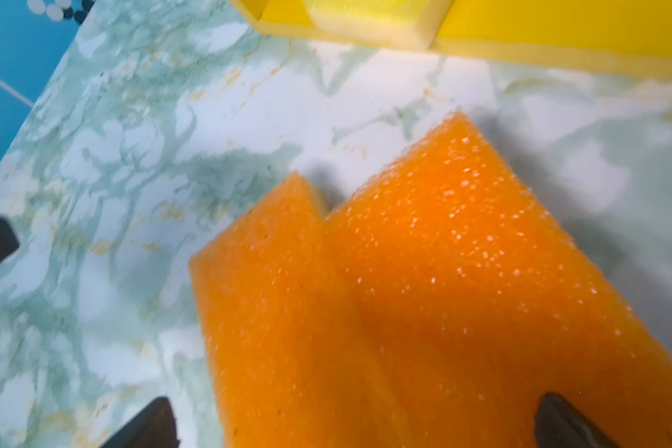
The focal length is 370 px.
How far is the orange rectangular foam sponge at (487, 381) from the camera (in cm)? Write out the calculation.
Real size ≈ 6.7 cm
Endpoints: (419, 436), (609, 284)
Size in pixels = √((609 − 419)² + (436 − 284)²) = 243 px
Distance = focal length × real size ÷ size in pixels = 370 × 6.7 ÷ 243 = 10.2 cm
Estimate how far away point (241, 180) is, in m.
0.21
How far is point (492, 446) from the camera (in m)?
0.10
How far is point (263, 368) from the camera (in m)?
0.14
